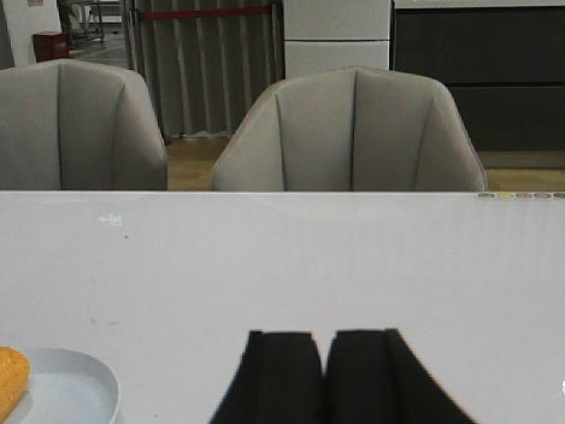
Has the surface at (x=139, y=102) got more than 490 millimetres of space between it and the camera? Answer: Yes
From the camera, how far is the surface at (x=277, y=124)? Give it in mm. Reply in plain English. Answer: The camera is 1096 millimetres from the surface at (x=277, y=124).
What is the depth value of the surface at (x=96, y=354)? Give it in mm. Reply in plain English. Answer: It's 557 millimetres away.
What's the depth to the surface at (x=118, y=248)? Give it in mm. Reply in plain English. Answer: Close to 769 millimetres.
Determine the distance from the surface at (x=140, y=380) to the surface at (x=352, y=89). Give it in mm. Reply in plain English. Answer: That's roughly 739 millimetres.
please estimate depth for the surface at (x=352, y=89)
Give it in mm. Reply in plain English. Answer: Its depth is about 1105 millimetres.
